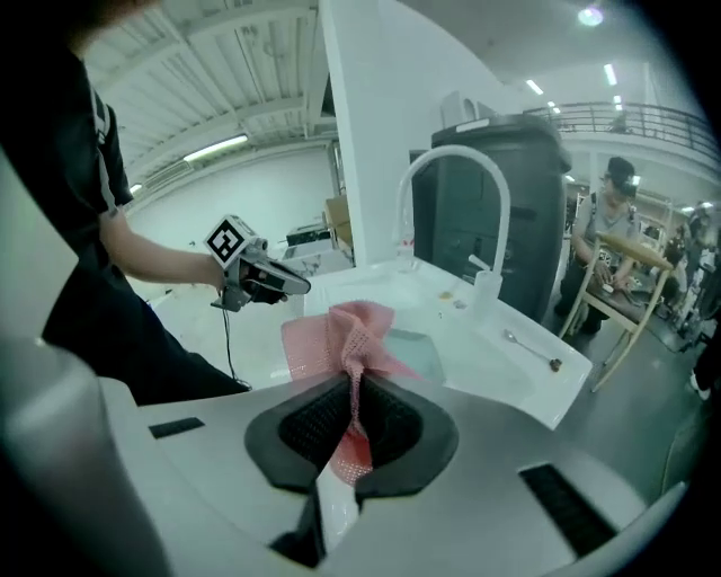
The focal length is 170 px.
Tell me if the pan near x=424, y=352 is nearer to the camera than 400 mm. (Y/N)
N.

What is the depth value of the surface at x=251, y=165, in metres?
2.886 m or so.

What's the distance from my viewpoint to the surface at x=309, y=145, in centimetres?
290.8 cm from the camera.

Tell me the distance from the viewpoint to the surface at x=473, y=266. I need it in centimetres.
The surface at x=473, y=266 sits about 65.0 cm away.

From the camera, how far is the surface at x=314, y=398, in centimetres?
Depth: 6.9 cm.

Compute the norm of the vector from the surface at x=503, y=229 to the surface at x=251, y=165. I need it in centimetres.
~447.9 cm

